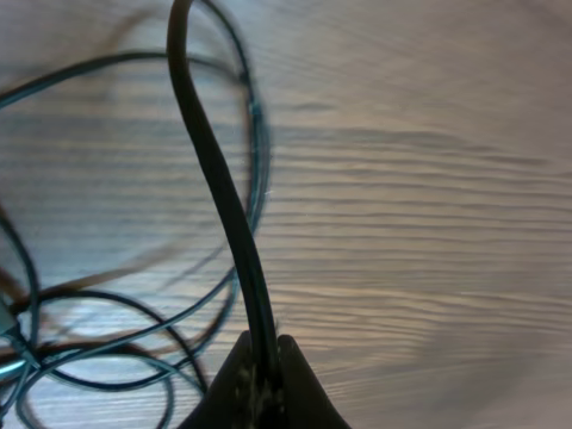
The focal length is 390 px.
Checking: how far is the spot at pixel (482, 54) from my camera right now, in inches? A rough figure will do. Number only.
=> 10
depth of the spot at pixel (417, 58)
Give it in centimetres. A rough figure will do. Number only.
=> 23
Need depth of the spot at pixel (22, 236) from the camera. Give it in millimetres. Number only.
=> 187
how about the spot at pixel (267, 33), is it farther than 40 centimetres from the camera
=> nope
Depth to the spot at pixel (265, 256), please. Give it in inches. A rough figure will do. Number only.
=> 10
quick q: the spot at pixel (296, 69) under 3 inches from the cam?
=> nope
